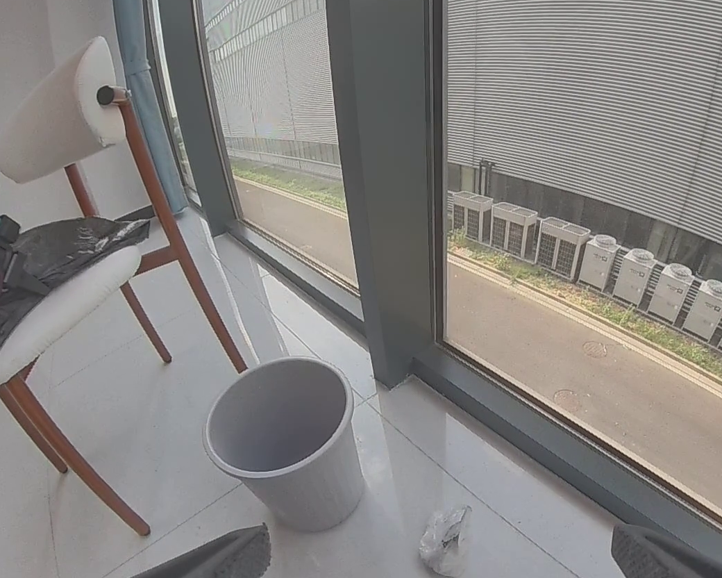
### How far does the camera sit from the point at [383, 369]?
Along the camera's viewing axis, the point at [383, 369] is 79.3 cm out.

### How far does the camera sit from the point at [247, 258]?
Along the camera's viewing axis, the point at [247, 258] is 159.4 cm out.

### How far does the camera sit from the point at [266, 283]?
Along the camera's viewing axis, the point at [266, 283] is 136.1 cm out.

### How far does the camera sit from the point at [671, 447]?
Along the camera's viewing axis, the point at [671, 447] is 40.4 cm out.

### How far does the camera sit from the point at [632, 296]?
Along the camera's viewing axis, the point at [632, 296] is 42.0 cm out.

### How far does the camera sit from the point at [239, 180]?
Along the camera's viewing axis, the point at [239, 180] is 167.9 cm out.

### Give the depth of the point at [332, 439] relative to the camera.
Looking through the camera, the point at [332, 439] is about 44.1 cm away.

